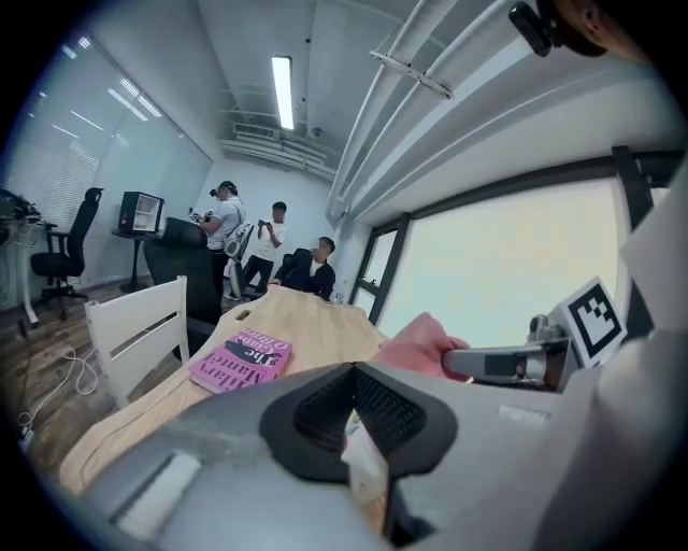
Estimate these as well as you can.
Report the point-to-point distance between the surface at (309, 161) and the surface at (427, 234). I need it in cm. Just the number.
271.9
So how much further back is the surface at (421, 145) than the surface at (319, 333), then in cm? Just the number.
21.5
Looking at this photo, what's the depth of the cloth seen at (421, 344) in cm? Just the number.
16.3
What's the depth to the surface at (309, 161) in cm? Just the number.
266.5
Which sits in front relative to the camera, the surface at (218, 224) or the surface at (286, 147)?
surface at (218, 224)
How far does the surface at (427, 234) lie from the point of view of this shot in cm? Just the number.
130.6
